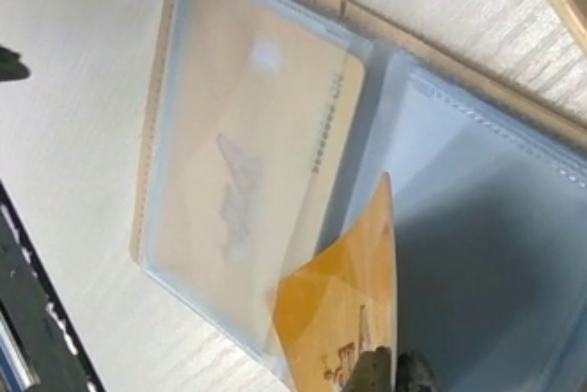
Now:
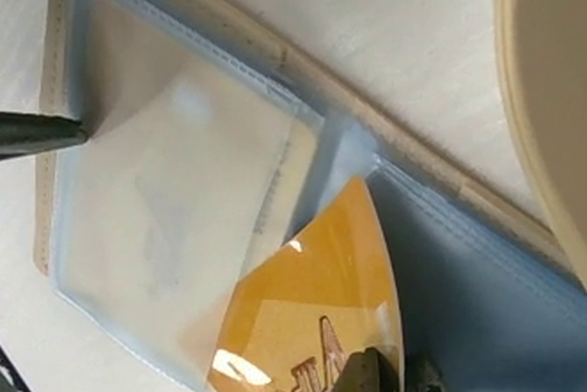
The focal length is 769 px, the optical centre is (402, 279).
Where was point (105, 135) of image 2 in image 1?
[195, 101]
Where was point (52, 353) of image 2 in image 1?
[135, 357]
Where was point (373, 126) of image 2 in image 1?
[414, 51]
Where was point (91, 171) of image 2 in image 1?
[182, 138]
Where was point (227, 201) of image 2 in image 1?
[293, 142]
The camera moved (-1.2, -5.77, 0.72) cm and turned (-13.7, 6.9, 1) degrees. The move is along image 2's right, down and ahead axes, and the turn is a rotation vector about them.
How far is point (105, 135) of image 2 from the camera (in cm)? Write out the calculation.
In image 1: (195, 101)
Lens distortion: small
Corrected for the turn = (195, 101) rotated by (13.7, -6.9, -1) degrees = (61, -117)
Parallax in y = -117 - 135 = -252 px
Pixels from centre = -117 - 279 = -396 px
Depth = (focal length * move down - pixels from centre * move ahead) / parallax = (769 * (-5.77) - (-396) * 0.72) / (-252) = (-4437.13 - (-285.12)) / (-252) = -4152.01 / (-252) = 16.5 cm
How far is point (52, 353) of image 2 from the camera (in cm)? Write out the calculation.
In image 1: (135, 357)
Lens distortion: small
Corrected for the turn = (135, 357) rotated by (13.7, -6.9, -1) degrees = (24, 177)
Parallax in y = 177 - 353 = -176 px
Pixels from centre = 177 - 279 = -102 px
Depth = (focal length * move down - pixels from centre * move ahead) / parallax = (769 * (-5.77) - (-102) * 0.72) / (-176) = (-4437.13 - (-73.44)) / (-176) = -4363.69 / (-176) = 24.8 cm
